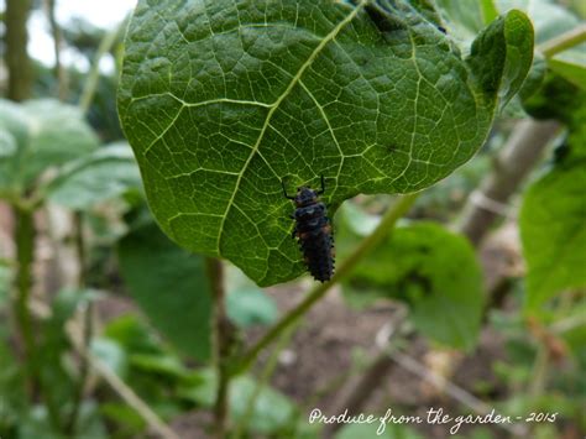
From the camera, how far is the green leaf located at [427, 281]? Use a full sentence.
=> The green leaf located at [427, 281] has a depth from the camera of 0.248m.
